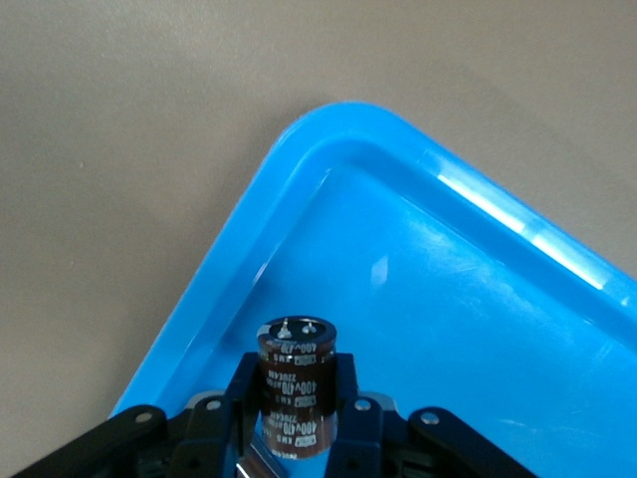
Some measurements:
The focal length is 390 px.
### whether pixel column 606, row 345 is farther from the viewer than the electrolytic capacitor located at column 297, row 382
Yep

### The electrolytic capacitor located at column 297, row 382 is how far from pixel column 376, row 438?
Around 43 mm

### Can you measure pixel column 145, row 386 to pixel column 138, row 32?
Around 159 mm

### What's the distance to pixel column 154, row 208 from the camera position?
Around 189 mm

